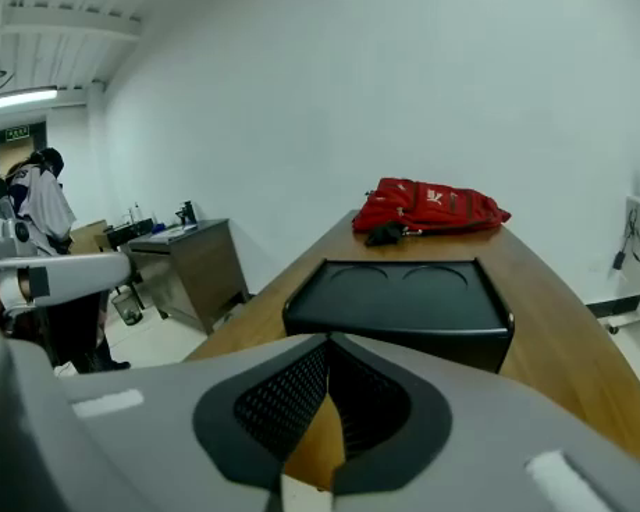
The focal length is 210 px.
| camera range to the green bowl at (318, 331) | not visible |
| Euclidean distance the spot at (302, 302) to the spot at (322, 234) | 93cm |
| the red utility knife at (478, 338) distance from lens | not in the image |
| box (x, y) | (400, 298) |
